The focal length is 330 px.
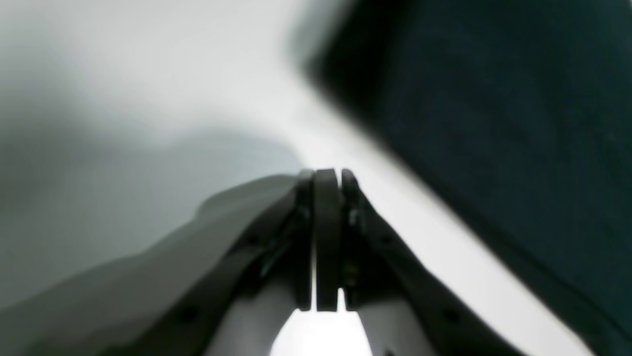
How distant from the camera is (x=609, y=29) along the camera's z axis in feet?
0.838

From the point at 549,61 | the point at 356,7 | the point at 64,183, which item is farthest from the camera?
the point at 549,61

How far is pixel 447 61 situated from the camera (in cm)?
16.8

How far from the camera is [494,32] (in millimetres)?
188

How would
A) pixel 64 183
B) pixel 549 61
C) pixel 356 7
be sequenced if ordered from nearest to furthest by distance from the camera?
pixel 64 183 < pixel 356 7 < pixel 549 61

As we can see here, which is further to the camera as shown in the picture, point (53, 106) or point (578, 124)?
point (578, 124)

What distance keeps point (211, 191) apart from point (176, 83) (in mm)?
36

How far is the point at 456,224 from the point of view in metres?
0.160

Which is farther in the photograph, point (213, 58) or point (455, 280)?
point (455, 280)

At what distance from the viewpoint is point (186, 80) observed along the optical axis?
0.357ft

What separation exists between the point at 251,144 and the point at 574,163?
21.7 cm

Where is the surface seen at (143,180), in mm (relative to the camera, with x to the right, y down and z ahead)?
(-51, 1, 99)

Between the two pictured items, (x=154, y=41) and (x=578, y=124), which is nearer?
(x=154, y=41)

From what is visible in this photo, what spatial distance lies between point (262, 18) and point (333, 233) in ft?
0.274

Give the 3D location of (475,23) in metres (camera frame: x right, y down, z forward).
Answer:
(0.086, -0.083, 0.181)

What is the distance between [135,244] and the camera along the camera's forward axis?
0.095m

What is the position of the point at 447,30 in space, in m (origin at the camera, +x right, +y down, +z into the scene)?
(0.067, -0.075, 0.170)

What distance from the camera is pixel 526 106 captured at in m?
0.195

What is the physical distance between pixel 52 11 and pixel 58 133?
0.115 feet

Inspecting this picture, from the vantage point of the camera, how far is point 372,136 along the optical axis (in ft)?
0.465

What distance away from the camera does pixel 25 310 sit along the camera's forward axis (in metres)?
0.083

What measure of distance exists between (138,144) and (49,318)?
0.170ft

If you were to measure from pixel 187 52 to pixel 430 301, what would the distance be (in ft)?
0.337
